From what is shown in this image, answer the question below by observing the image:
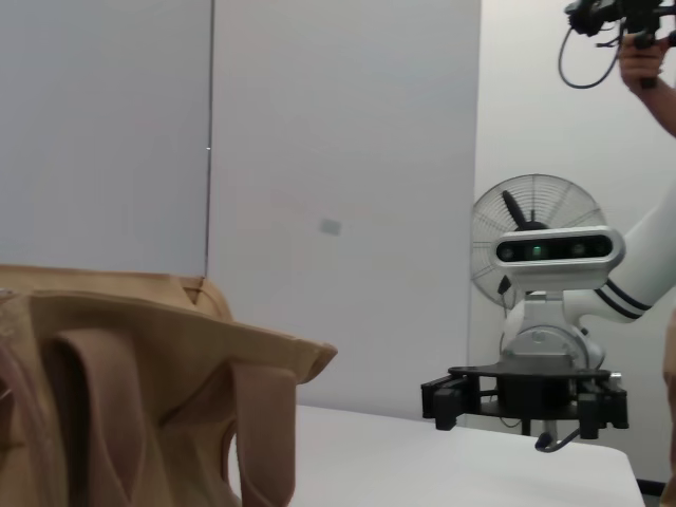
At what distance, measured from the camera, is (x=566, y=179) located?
99.35 inches

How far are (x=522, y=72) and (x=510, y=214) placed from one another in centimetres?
56.2

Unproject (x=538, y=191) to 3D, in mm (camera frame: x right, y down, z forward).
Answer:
(867, -271, 2708)

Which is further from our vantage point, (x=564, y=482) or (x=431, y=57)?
(x=431, y=57)

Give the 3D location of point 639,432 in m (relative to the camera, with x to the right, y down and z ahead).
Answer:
(1.062, 0.608, 2.239)

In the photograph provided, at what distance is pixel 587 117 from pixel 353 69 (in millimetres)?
1842

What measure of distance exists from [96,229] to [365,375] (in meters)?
0.440

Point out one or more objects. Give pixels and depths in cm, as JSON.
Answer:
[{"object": "fan", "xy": [532, 211], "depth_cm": 271.7}]

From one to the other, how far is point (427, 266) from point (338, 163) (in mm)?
203

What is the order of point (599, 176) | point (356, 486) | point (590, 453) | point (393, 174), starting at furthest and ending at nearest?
point (599, 176) → point (393, 174) → point (590, 453) → point (356, 486)

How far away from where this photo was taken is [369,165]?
0.945 metres

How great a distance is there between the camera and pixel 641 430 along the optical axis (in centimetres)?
223.6

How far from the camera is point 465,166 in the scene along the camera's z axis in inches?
35.39

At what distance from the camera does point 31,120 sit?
0.662 metres

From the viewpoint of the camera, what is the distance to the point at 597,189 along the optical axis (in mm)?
2512

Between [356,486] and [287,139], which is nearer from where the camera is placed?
[356,486]

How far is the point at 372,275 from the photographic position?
0.955 metres

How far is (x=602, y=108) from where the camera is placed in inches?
97.53
